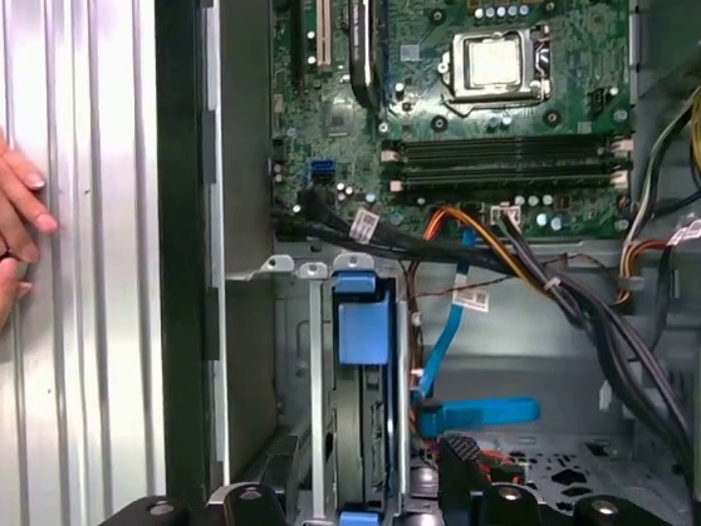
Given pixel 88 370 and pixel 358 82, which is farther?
pixel 88 370

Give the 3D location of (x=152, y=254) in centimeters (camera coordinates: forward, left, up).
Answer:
(40.2, 16.1, 0.7)

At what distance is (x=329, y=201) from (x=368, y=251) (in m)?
0.072

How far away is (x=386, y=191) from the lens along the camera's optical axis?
354mm

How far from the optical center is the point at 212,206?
21.4cm

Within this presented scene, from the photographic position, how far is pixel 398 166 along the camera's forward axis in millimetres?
347

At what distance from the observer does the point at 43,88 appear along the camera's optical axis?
16.28 inches

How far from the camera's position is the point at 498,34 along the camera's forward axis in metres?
0.340

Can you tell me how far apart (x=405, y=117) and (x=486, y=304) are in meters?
0.143

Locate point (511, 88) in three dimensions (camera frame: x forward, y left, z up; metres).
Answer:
(0.339, -0.109, 0.118)

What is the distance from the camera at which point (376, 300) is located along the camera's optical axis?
221 millimetres

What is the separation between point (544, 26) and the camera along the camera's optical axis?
33.6 centimetres

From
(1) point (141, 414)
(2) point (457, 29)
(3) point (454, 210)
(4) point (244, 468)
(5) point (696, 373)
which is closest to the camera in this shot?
(5) point (696, 373)

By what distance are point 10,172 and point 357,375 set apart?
0.356m

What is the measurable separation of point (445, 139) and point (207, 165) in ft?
0.625

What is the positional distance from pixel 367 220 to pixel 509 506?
0.633 ft

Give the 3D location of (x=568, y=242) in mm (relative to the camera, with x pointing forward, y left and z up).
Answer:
(347, -151, 14)

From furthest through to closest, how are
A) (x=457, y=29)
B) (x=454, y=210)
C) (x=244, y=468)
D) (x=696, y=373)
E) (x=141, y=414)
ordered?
1. (x=141, y=414)
2. (x=457, y=29)
3. (x=454, y=210)
4. (x=244, y=468)
5. (x=696, y=373)

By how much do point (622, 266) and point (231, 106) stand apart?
0.849ft

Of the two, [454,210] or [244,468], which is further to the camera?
[454,210]

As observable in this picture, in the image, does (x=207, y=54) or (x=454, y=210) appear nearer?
(x=207, y=54)

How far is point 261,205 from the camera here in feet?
1.087

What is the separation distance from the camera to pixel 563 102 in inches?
13.35
